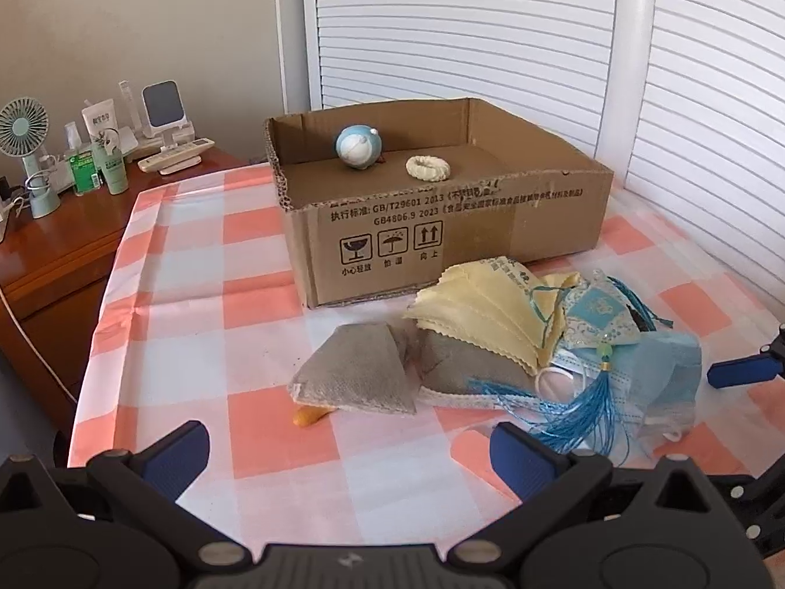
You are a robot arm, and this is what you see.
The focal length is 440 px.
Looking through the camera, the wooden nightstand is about 50 centimetres away.
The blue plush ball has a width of 5 centimetres.
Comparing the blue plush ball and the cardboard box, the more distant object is the blue plush ball.
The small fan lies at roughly 52 centimetres from the camera.
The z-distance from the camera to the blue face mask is 18 centimetres.
